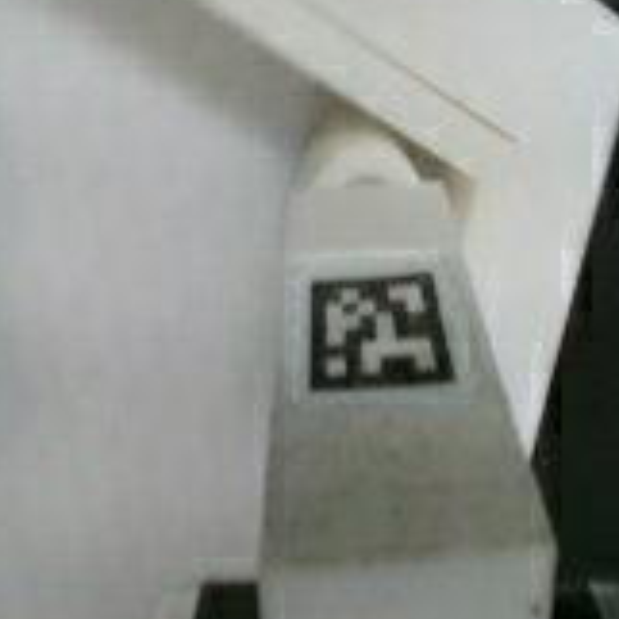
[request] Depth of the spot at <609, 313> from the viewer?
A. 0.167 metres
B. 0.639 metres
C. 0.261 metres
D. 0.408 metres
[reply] A
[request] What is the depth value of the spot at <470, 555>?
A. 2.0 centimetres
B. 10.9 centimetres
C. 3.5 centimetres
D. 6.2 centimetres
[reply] D
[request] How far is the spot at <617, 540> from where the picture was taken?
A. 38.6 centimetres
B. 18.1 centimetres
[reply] B
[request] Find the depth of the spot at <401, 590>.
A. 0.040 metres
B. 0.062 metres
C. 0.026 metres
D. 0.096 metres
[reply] B
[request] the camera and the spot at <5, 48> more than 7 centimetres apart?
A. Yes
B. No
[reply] A
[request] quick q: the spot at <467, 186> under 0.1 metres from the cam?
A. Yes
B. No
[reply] B
